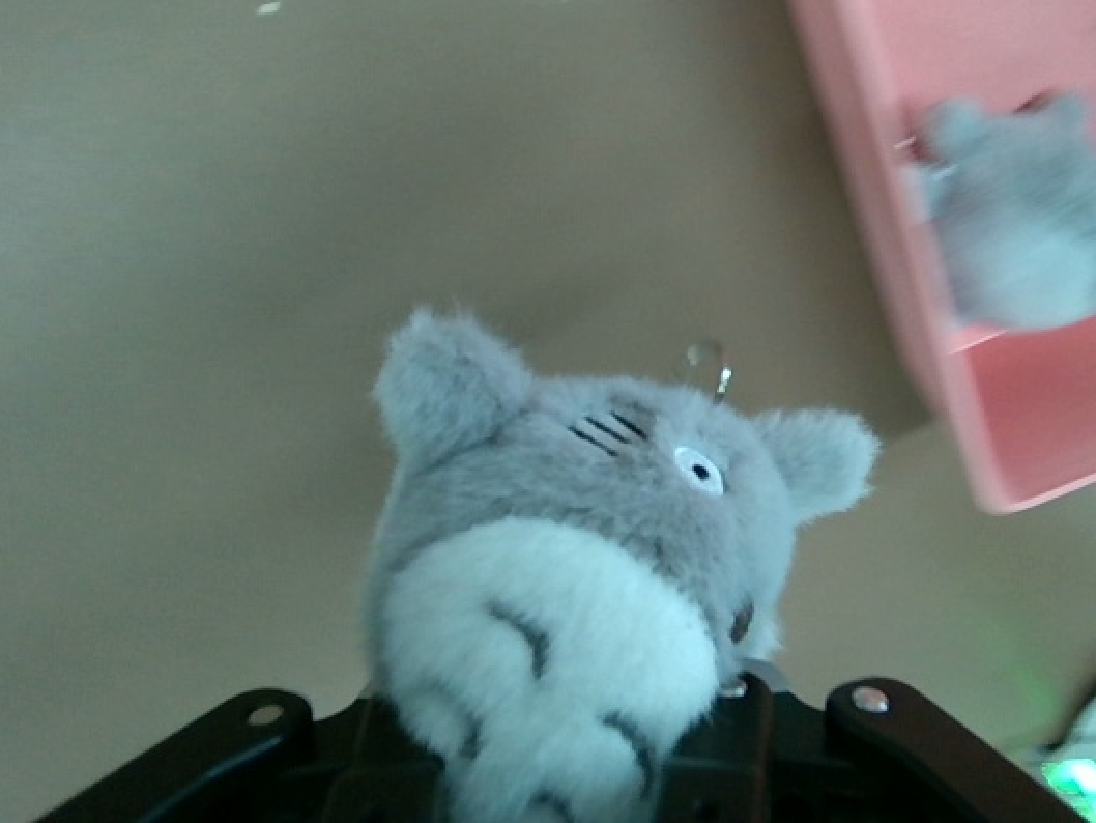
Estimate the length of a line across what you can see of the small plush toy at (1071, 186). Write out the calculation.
Physical span ~ 8.8 cm
Endpoints: (1071, 94), (1071, 322)
Apparent span = 322 - 94 = 228 px
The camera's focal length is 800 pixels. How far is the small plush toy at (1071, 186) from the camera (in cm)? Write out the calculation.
Depth = focal length * physical span / apparent span = 800 * 8.8 / 228 = 30.9 cm
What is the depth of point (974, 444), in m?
0.311
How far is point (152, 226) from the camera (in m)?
0.332
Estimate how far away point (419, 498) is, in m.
0.108
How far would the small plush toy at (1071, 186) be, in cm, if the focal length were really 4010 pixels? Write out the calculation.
Depth = focal length * physical span / apparent span = 4010 * 8.8 / 228 = 154.8 cm
